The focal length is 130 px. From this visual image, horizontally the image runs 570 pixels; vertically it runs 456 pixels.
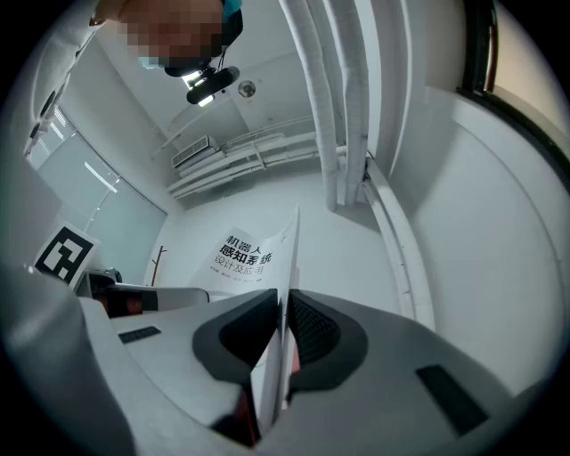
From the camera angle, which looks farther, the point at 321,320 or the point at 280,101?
the point at 280,101

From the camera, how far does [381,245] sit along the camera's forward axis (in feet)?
1.701

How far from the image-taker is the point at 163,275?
743mm

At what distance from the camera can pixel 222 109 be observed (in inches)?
49.65

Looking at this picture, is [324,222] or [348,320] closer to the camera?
[348,320]

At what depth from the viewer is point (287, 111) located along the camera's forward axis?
112.3cm

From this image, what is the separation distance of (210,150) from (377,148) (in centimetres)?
153.7

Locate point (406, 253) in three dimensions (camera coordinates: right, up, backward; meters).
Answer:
(0.529, -0.125, -0.461)

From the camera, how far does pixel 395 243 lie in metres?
0.492

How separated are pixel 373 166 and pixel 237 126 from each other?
1.563 meters

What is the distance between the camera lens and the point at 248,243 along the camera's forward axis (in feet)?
0.657

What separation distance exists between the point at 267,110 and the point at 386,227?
60.68 inches

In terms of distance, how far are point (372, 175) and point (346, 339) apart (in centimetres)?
81.9

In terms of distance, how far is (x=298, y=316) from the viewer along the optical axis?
0.086m

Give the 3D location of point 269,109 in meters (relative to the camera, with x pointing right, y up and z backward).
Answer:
(-0.168, 1.246, -1.180)

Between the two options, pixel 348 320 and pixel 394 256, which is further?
pixel 394 256

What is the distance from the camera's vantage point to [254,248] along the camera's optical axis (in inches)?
7.75

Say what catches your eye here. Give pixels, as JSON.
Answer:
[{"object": "pages", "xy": [283, 293]}]
